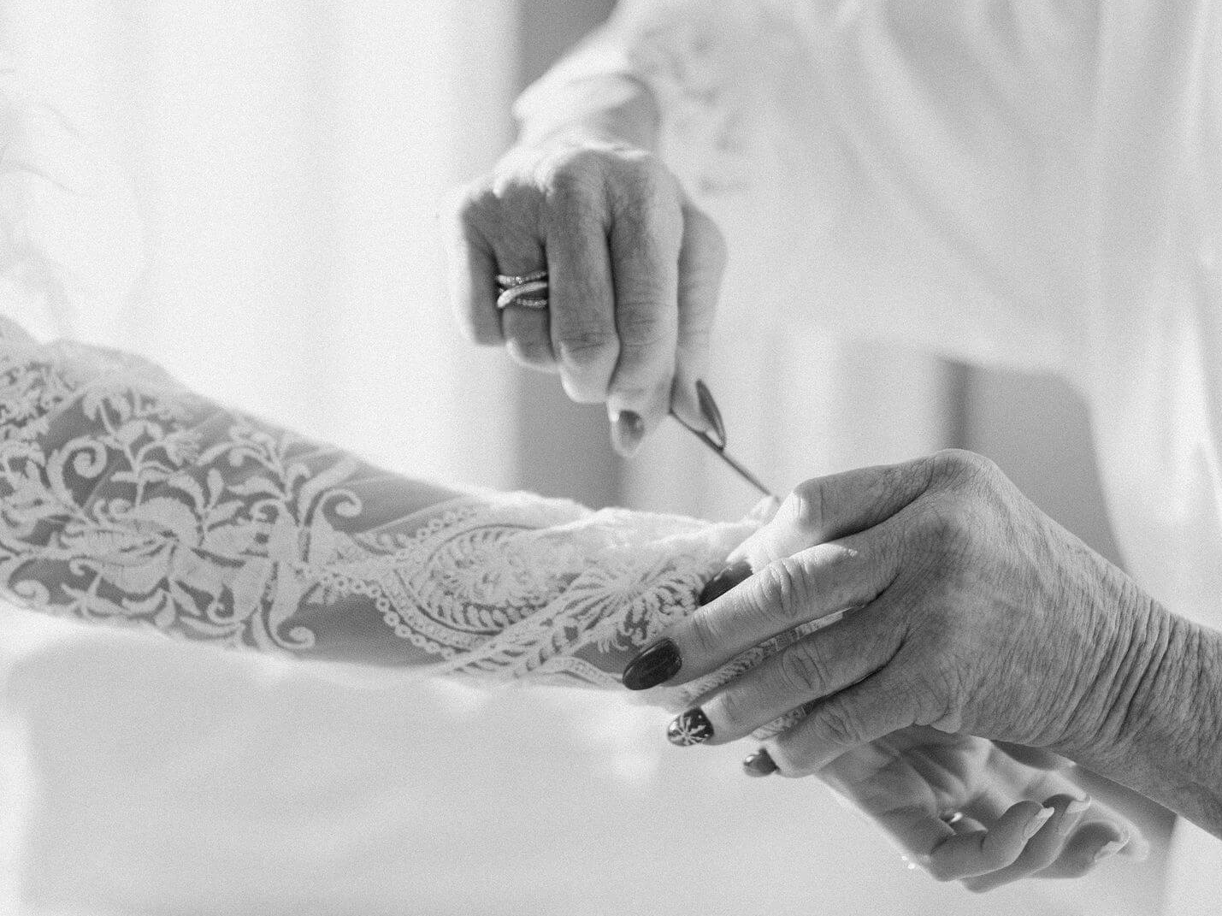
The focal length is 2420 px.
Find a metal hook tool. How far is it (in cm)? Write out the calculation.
Pixel: (719, 437)
Edges: (693, 387), (766, 496)
Size in pixels = √((766 − 693)² + (496 − 387)²) = 131 px
True size ≈ 4.0 cm
Distance from the camera = focal length × true size / size in pixels = 2420 × 4.0 / 131 = 73.9 cm
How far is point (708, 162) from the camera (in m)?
0.920
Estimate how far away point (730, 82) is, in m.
0.922
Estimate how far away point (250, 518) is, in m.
0.658
